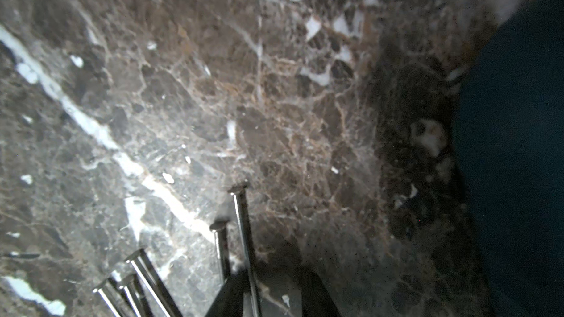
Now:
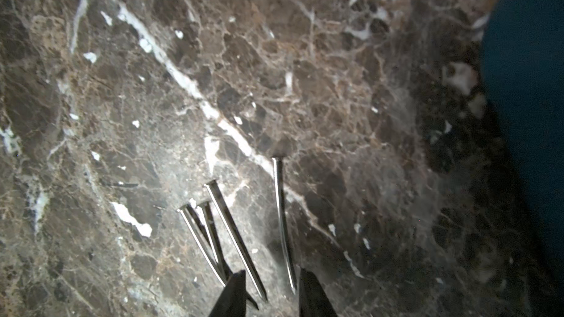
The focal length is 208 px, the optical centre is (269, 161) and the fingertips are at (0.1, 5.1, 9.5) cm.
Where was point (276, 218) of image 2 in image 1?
[220, 291]
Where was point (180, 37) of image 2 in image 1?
[79, 66]
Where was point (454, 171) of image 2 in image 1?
[417, 238]
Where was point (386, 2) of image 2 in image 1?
[351, 41]
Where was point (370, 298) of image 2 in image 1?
out of view
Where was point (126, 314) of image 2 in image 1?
out of view
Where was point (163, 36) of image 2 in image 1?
[54, 62]
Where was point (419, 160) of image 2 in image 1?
[382, 226]
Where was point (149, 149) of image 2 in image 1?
[50, 211]
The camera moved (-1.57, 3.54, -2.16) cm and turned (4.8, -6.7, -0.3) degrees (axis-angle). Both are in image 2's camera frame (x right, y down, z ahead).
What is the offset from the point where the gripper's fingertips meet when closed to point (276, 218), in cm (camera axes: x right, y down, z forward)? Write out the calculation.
Same point in image 1: (220, 291)
Lens distortion: small
Corrected for the turn = (220, 291) rotated by (-4.8, 6.7, 0.3) degrees = (242, 313)
Shift in y = 313 - 218 = 95 px
Pixels from centre = 313 - 161 = 152 px
Depth = (focal length * move down - pixels from centre * move ahead) / shift = (208 * 3.54 - 152 * (-2.16)) / 95 = (736.32 - (-328.32)) / 95 = 1064.64 / 95 = 11.2 cm
Right of the camera ≈ 0.3 cm
Down from the camera ≈ 2.9 cm
From the fingertips = (right, down, depth) - fingertips = (0.3, 2.9, 11.2) - (0.1, 5.1, 9.5) = (0.2, -2.2, 1.7) cm
Would the fingertips close on that exact spot? no
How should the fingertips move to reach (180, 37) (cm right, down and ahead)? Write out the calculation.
Same point in image 1: (79, 66)
Lens distortion: small, but non-square pixels can throw off triangulation
Depth ≈ 11.5 cm
Right of the camera ≈ -5.0 cm
Down from the camera ≈ -6.4 cm
From the fingertips = (right, down, depth) - fingertips = (-5.0, -6.4, 11.5) - (0.1, 5.1, 9.5) = (-5.1, -11.5, 2.0) cm
Would the fingertips close on that exact spot? no
